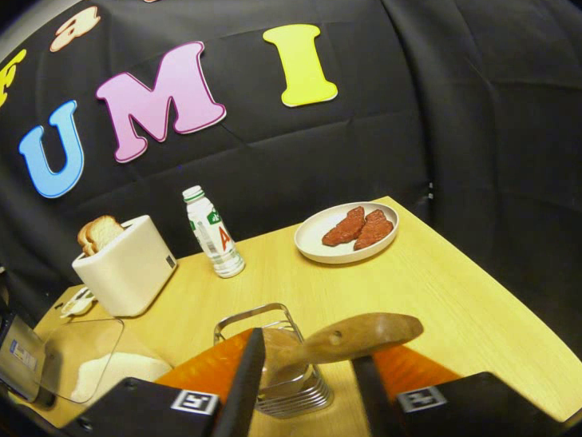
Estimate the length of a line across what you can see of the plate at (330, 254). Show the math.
True size ≈ 20.5 cm
Edges: (295, 244), (398, 222)
Size in the image = √((398 − 295)² + (244 − 222)²) = 105 px
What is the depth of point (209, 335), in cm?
33.7
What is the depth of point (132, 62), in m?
0.50
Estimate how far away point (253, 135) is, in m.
0.67
